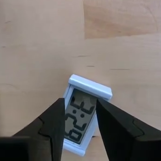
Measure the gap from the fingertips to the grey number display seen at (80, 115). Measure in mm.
12 millimeters

